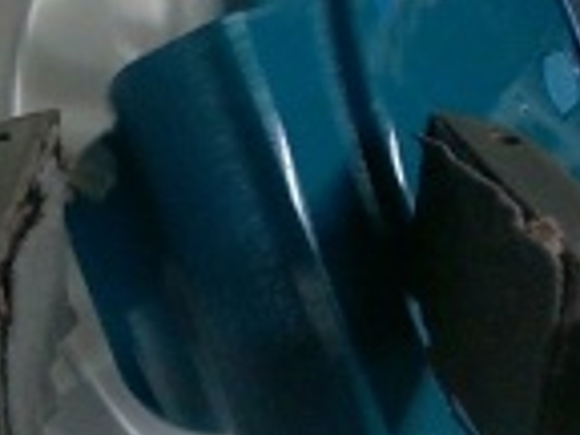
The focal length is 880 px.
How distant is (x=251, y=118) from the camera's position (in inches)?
3.70

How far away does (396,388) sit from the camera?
103mm

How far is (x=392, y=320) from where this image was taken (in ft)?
0.340

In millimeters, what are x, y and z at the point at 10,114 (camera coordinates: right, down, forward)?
(-57, -21, 171)

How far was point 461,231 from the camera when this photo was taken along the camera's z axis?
0.310 ft

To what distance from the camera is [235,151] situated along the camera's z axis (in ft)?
0.311

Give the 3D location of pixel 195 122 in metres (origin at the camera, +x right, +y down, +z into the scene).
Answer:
(-0.011, -0.010, 0.096)

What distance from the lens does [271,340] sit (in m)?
0.097

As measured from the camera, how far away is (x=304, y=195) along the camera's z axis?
9.6 centimetres

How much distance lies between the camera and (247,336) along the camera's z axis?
9.8 cm

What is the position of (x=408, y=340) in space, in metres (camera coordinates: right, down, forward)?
(0.013, 0.014, 0.106)

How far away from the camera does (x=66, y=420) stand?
162 millimetres
